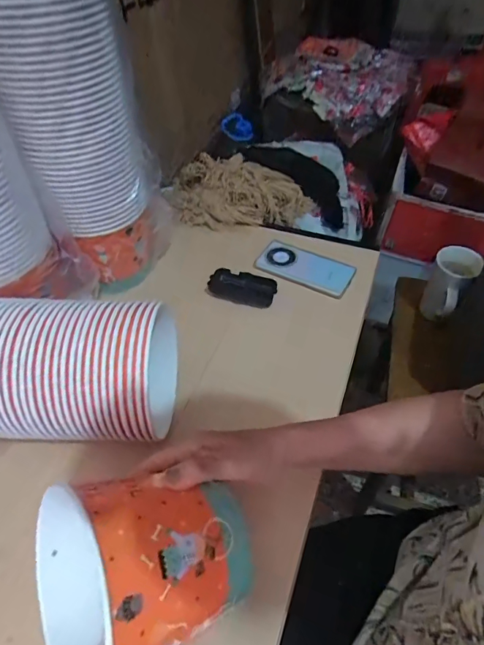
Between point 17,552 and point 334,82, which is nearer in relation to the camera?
point 17,552

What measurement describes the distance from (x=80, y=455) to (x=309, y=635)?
1.173 feet

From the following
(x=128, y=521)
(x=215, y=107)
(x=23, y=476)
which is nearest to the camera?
(x=128, y=521)

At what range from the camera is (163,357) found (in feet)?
1.810

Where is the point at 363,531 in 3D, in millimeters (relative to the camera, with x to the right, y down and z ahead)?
(148, 253, 507)

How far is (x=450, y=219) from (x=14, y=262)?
1098mm

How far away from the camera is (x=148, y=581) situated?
0.961 ft

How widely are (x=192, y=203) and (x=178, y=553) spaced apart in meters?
0.617

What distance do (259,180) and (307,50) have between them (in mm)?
669

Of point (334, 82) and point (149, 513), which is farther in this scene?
point (334, 82)

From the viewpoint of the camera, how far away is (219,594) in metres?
0.333

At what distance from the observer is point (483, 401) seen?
406 millimetres

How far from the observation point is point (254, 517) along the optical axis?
430 mm

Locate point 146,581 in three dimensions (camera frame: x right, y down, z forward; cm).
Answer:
(-6.7, 18.1, 29.2)

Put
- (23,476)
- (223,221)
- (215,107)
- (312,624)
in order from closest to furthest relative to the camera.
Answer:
(312,624) < (23,476) < (223,221) < (215,107)

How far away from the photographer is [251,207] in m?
0.793

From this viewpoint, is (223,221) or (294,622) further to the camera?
(223,221)

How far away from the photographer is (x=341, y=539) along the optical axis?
1.666 ft

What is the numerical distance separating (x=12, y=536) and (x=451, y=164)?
1.203 m

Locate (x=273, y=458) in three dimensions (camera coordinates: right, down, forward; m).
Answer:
(0.031, 0.138, 0.423)

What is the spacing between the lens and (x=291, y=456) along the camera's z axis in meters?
0.424

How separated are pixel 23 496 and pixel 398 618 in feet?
1.499

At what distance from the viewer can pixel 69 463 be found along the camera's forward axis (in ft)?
1.844
